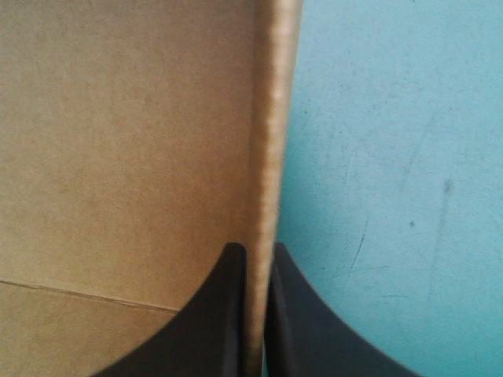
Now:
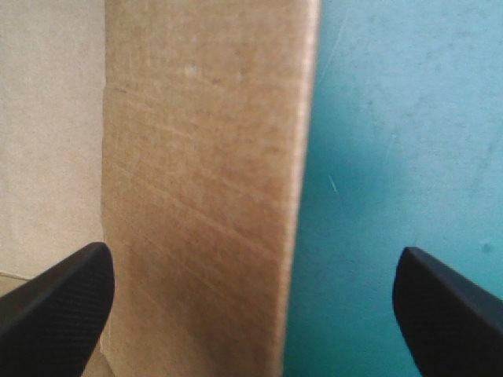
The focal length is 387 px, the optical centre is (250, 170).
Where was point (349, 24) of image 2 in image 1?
[328, 86]
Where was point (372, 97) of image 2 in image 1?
[341, 128]
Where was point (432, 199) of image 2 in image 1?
[378, 191]
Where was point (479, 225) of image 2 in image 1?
[407, 209]
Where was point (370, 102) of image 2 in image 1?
[340, 131]
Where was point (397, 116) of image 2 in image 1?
[356, 140]
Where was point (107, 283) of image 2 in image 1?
on the gripper
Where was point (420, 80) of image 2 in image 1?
[369, 120]
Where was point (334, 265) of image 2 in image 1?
[317, 235]
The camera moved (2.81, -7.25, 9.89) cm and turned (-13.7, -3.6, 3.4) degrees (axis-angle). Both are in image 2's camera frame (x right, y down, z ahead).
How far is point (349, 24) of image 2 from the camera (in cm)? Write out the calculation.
In image 1: (328, 86)
Lens distortion: small
Corrected for the turn = (328, 86) rotated by (13.7, 3.6, -3.4) degrees = (353, -26)
Disparity in y = -26 − 24 = -50 px
Pixels from centre = -26 − 170 = -196 px
Depth = (focal length × move down − pixels from centre × move ahead) / disparity = (387 × (-7.25) − (-196) × 9.89) / (-50) = (-2805.75 − (-1938.44)) / (-50) = -867.31 / (-50) = 17.3 cm
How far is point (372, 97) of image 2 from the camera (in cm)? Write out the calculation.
In image 1: (341, 128)
Lens distortion: small
Corrected for the turn = (341, 128) rotated by (13.7, 3.6, -3.4) degrees = (368, 22)
Disparity in y = 22 − 97 = -75 px
Pixels from centre = 22 − 170 = -148 px
Depth = (focal length × move down − pixels from centre × move ahead) / disparity = (387 × (-7.25) − (-148) × 9.89) / (-75) = (-2805.75 − (-1463.72)) / (-75) = -1342.03 / (-75) = 17.9 cm
